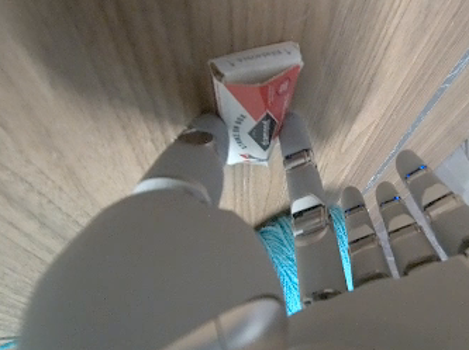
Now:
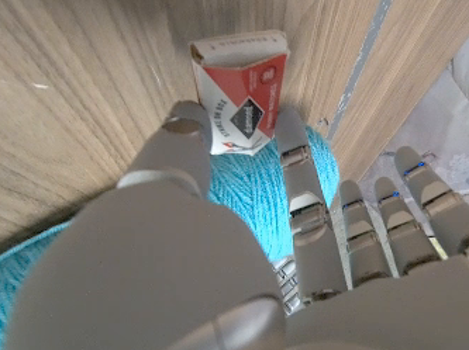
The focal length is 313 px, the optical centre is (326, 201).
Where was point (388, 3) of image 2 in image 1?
[422, 113]
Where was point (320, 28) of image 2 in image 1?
[367, 135]
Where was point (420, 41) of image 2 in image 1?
[442, 132]
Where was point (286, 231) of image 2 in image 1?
hidden
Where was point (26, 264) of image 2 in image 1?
hidden
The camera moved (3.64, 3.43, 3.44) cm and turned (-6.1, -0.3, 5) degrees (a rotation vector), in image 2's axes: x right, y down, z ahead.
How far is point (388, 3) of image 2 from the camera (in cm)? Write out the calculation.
In image 1: (422, 113)
Lens distortion: small, but non-square pixels can throw off triangulation
Estimated depth ≈ 26.9 cm
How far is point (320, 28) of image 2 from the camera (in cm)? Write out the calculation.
In image 1: (367, 135)
Lens distortion: small, but non-square pixels can throw off triangulation
Estimated depth ≈ 23.8 cm
